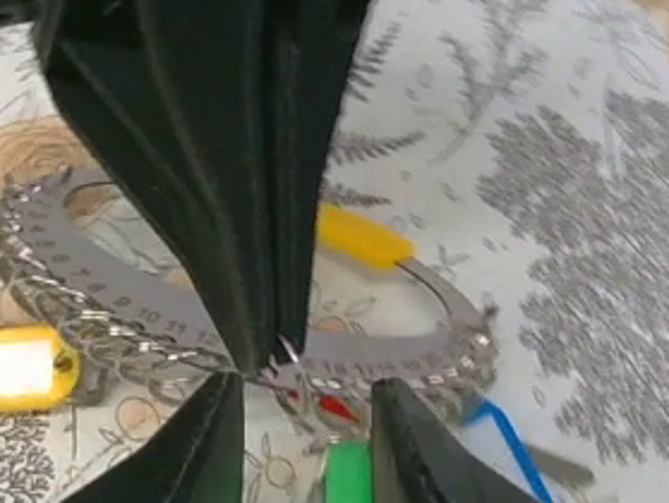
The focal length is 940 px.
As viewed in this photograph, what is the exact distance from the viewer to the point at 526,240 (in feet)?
0.987

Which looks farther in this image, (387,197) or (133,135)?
(387,197)

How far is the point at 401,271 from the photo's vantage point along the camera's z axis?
288mm

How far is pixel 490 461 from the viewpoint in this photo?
0.269m

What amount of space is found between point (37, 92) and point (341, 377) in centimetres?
13.9

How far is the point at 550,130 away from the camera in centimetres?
31.9

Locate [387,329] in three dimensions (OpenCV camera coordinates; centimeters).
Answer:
(1.6, 2.3, 28.0)

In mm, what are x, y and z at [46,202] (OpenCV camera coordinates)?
(-74, -13, 239)

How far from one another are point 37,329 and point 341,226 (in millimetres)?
95

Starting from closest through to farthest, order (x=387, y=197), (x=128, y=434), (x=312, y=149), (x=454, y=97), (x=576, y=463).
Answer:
1. (x=312, y=149)
2. (x=128, y=434)
3. (x=576, y=463)
4. (x=387, y=197)
5. (x=454, y=97)

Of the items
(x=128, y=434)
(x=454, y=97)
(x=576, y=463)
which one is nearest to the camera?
(x=128, y=434)

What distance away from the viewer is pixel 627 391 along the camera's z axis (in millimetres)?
287

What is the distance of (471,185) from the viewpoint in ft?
1.002

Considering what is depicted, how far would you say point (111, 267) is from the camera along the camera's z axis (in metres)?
0.229

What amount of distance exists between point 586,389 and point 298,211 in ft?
0.464

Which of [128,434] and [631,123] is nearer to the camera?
[128,434]

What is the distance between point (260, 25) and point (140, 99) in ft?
0.131

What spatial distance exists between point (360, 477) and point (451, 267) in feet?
0.259

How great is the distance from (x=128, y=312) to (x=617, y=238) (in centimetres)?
16.7

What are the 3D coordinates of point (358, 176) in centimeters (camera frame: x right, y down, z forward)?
(0.7, -2.4, 29.8)

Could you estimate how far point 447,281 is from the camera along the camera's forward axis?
28.7cm

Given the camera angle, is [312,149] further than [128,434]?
No

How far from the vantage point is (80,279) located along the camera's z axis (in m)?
0.224
